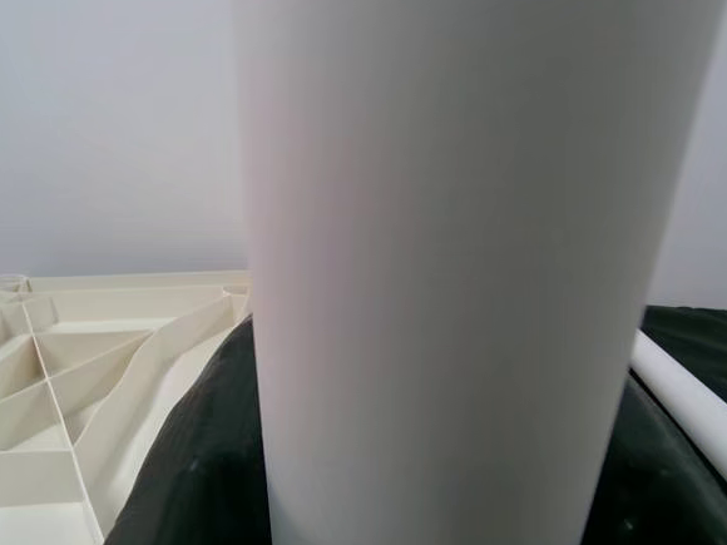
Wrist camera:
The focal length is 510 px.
Looking at this photo, what's the depth of the surface at (223, 436)? Roughly is fine. Answer: From the viewpoint of this photo, the surface at (223, 436) is 6 cm away.
What's the camera depth reading for the surface at (577, 186)? Roughly is fine. Answer: The depth of the surface at (577, 186) is 5 cm.
Which sits in front relative to the camera, the surface at (78, 377) or the surface at (685, 132)? Answer: From the camera's viewpoint, the closer of the surface at (78, 377) and the surface at (685, 132) is the surface at (685, 132).
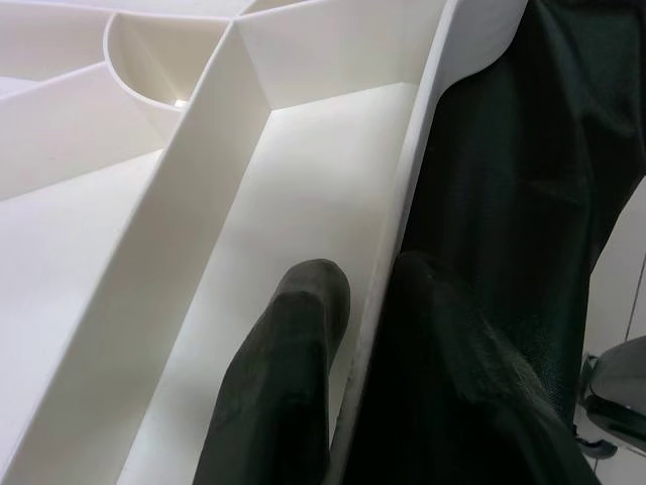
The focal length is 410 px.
Looking at this photo, what's the depth of the surface at (308, 309)? Roughly is fine. Answer: From the viewpoint of this photo, the surface at (308, 309) is 7 cm away.
What's the camera depth reading for the surface at (439, 28)? Roughly is fine. Answer: The depth of the surface at (439, 28) is 11 cm.
Which sits in front relative to the camera, the surface at (121, 409) or the surface at (404, 51)? Answer: From the camera's viewpoint, the closer of the surface at (121, 409) and the surface at (404, 51) is the surface at (121, 409).
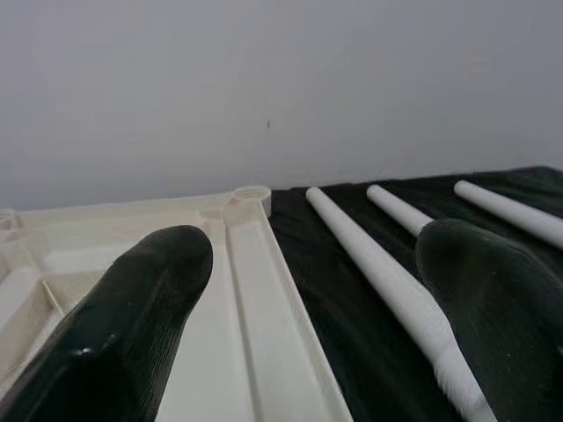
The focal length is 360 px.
Looking at this photo, what's the depth of the surface at (286, 219)? Roughly is fine. Answer: From the viewpoint of this photo, the surface at (286, 219) is 52 cm away.
What's the camera depth reading for the surface at (524, 291)? Roughly is fine. Answer: The depth of the surface at (524, 291) is 6 cm.
Which sits in front relative to the camera, the surface at (454, 180) or the surface at (252, 377)? Answer: From the camera's viewpoint, the closer of the surface at (454, 180) and the surface at (252, 377) is the surface at (252, 377).
